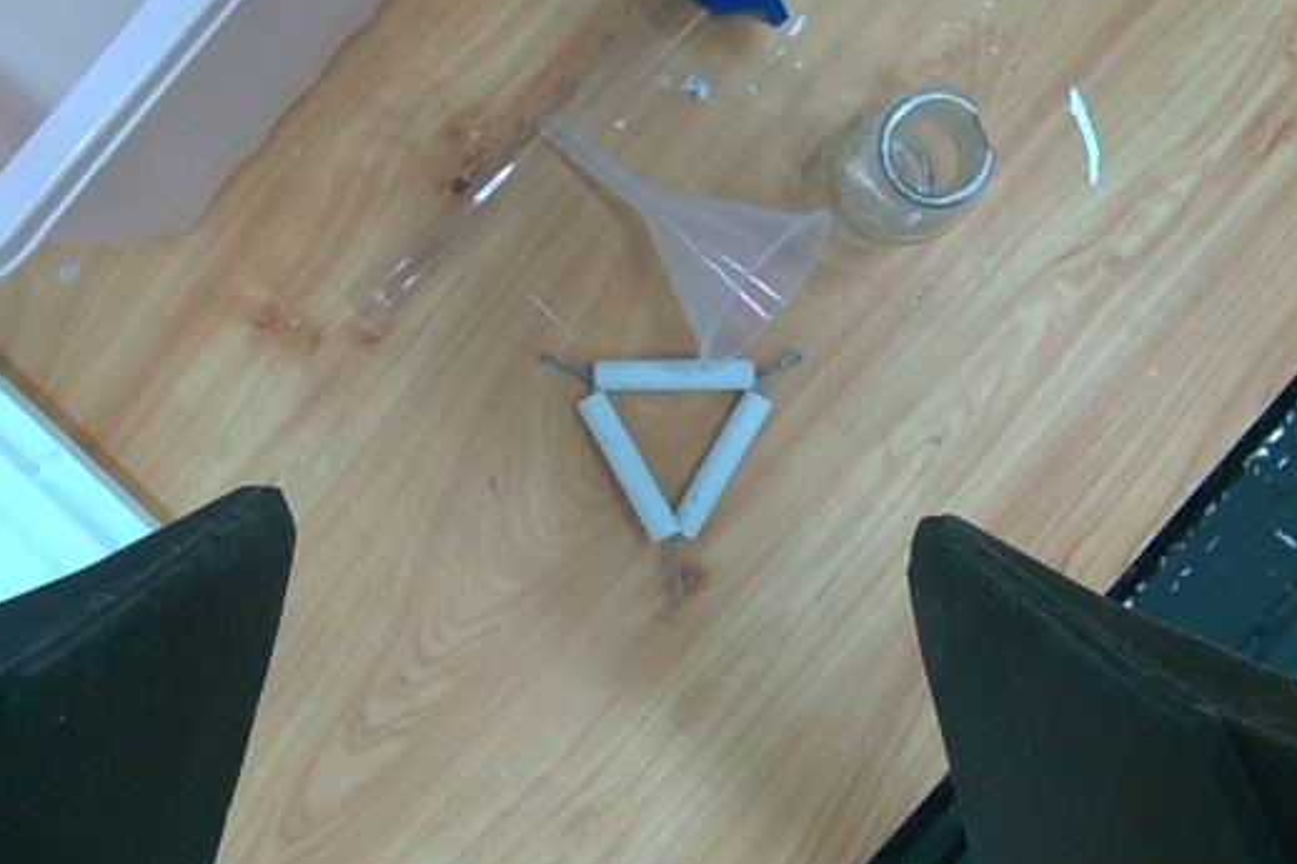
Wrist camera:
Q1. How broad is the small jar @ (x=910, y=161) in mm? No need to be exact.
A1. The small jar @ (x=910, y=161): about 48 mm.

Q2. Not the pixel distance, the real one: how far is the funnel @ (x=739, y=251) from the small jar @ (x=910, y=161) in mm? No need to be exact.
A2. 66 mm or so.

